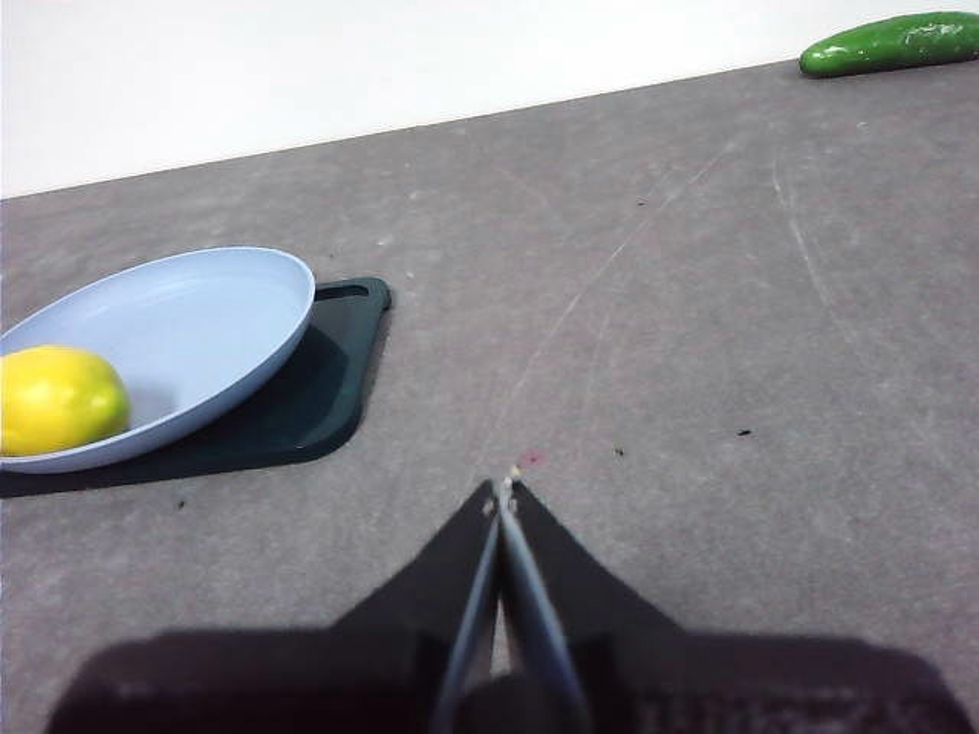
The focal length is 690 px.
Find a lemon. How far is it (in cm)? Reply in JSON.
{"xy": [66, 401], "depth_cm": 30.6}
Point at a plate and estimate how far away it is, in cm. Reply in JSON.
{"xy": [195, 328], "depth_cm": 42.2}
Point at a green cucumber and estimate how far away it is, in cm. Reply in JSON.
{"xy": [923, 38], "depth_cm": 58.5}
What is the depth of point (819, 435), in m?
0.28
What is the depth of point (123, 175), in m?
0.76
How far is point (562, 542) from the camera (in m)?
0.10
